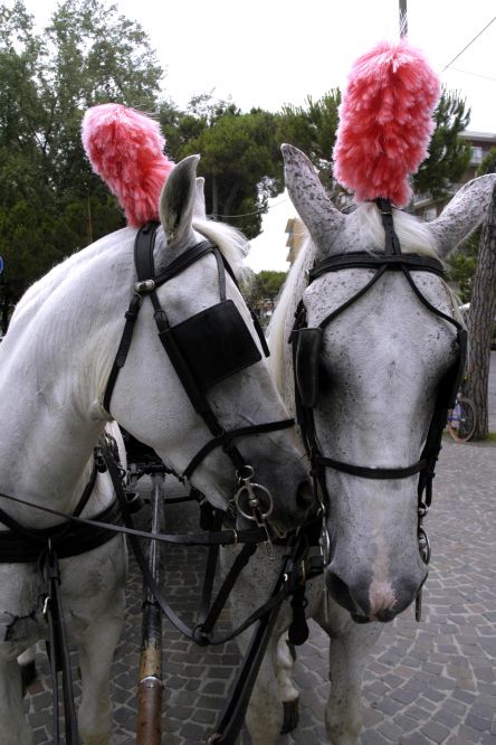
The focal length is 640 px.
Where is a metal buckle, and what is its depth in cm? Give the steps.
Location: (255, 503)
Edges: (242, 467), (273, 558)
Apparent size = √((273 − 242)² + (558 − 467)²) = 96 px
Actual size ≈ 13.8 cm
Depth = focal length × actual size / apparent size = 640 × 13.8 / 96 = 92.0 cm
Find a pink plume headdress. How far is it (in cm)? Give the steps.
Location: (384, 122)
Edges: (369, 198), (402, 39)
Apparent size = √((402 − 369)² + (198 − 39)²) = 162 px
Actual size ≈ 25.7 cm
Depth = focal length × actual size / apparent size = 640 × 25.7 / 162 = 101.5 cm
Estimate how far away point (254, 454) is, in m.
0.918
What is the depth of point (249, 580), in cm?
120.4
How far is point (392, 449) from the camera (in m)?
0.868
